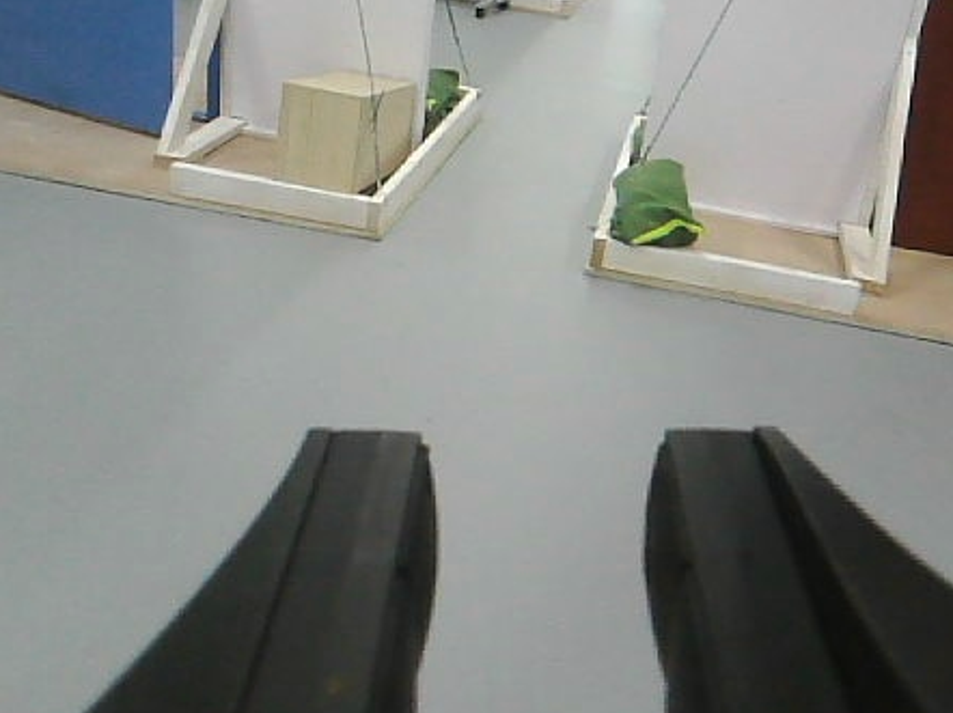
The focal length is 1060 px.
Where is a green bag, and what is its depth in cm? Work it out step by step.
Position in the image: (650, 216)
Opposite edges: (617, 203), (688, 203)
Size in the image = 688 − 617 = 71 px
True size ≈ 17.5 cm
Distance from the camera = focal length × true size ÷ size in the image = 1060 × 17.5 ÷ 71 = 261.3 cm
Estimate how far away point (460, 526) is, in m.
1.630
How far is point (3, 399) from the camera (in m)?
1.795
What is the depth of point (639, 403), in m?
2.036
